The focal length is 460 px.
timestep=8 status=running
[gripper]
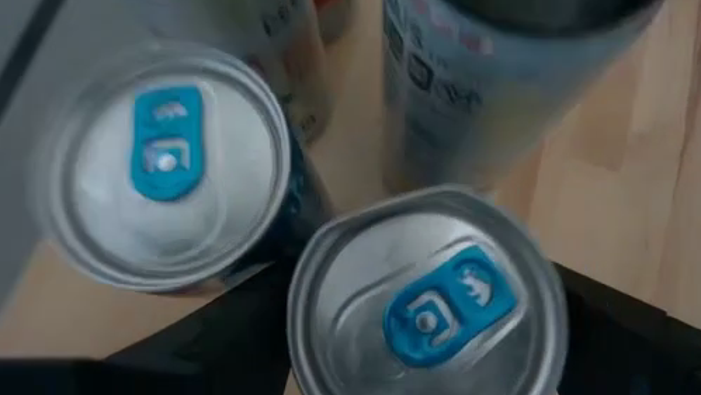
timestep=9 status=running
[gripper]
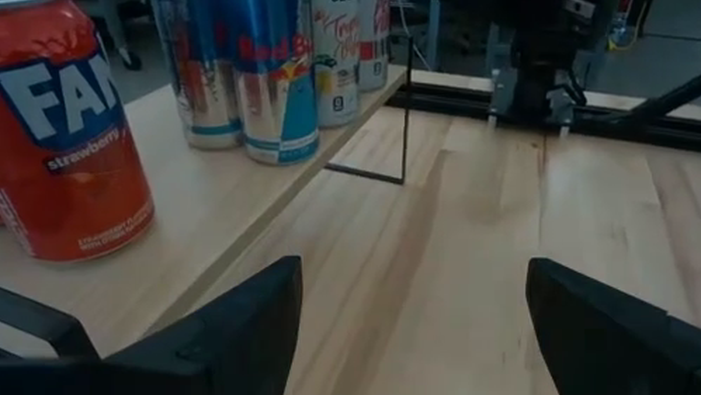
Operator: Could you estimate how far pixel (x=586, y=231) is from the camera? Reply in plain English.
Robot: That's 47.8 centimeters.
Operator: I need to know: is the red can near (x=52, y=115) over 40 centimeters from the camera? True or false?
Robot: False.
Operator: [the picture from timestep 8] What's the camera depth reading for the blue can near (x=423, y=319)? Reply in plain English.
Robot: 8.1 centimeters from the camera.
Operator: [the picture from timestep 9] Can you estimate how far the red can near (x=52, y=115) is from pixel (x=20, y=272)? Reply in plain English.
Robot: Just about 9.2 centimeters.
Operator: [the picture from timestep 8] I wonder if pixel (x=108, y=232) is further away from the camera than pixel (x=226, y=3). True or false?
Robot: False.
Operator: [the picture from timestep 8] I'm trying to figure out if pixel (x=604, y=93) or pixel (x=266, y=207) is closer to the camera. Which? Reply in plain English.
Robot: Pixel (x=266, y=207) is nearer the lens.
